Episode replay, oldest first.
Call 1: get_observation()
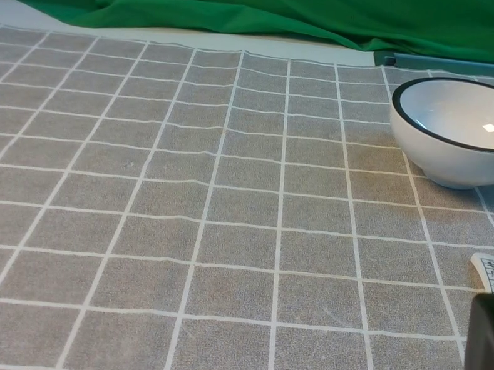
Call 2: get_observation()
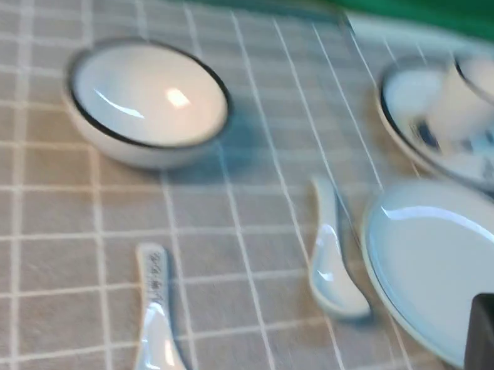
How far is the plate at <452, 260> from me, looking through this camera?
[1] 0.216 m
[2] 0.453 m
[2] 0.453 m
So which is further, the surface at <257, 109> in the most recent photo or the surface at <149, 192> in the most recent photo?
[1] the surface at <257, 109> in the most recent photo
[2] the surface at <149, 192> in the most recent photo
[1] the surface at <257, 109> in the most recent photo
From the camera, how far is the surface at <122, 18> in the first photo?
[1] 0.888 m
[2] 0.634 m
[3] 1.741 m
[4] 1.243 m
[2] 0.634 m
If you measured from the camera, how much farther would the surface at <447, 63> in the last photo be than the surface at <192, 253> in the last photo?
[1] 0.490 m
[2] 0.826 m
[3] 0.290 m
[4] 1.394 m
[3] 0.290 m
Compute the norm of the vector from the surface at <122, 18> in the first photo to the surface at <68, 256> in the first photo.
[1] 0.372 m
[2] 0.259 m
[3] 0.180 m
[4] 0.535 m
[1] 0.372 m
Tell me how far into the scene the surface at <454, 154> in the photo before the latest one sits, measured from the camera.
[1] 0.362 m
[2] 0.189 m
[1] 0.362 m
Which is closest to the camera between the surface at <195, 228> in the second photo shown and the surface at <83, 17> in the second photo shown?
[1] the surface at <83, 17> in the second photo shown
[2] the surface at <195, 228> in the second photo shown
[2] the surface at <195, 228> in the second photo shown
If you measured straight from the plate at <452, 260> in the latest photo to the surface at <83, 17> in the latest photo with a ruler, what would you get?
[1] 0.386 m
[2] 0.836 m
[1] 0.386 m
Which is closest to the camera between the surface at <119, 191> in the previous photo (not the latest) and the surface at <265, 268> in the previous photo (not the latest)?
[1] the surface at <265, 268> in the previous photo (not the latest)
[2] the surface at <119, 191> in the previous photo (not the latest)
[1] the surface at <265, 268> in the previous photo (not the latest)
